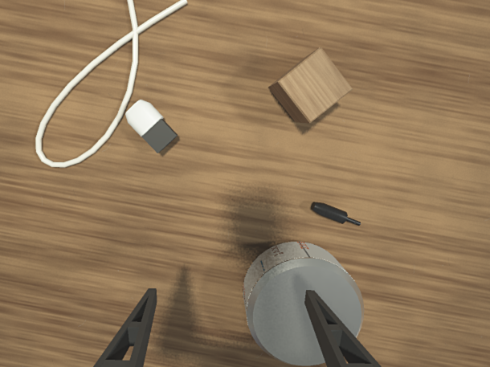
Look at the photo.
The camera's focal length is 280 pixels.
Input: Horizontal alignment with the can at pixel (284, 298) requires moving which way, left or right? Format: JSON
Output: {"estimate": "right"}
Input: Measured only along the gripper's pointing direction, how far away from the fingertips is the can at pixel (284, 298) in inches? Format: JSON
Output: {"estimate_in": 1.8}
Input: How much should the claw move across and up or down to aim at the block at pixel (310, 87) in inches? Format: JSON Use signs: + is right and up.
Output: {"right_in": 2.1, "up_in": 3.9}
